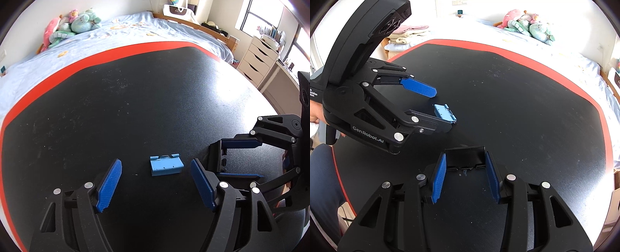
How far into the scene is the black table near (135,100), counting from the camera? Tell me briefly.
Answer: I'd say 0.167 m.
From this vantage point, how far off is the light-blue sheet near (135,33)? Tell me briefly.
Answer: About 0.540 m.
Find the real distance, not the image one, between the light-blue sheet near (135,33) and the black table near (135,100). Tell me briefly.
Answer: They're about 0.677 m apart.
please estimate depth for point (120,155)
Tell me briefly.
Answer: I'd estimate 0.127 m.
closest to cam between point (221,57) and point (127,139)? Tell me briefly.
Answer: Point (127,139) is nearer.
